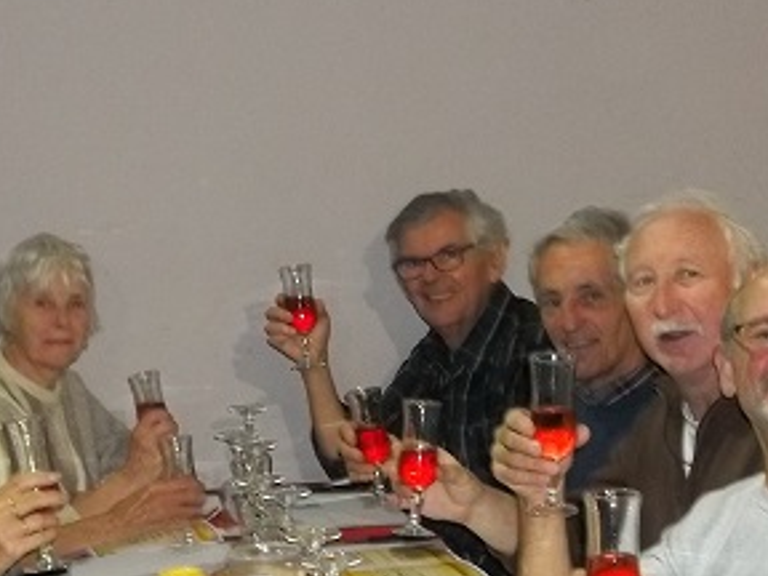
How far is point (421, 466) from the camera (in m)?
2.713
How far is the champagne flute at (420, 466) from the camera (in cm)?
274.0
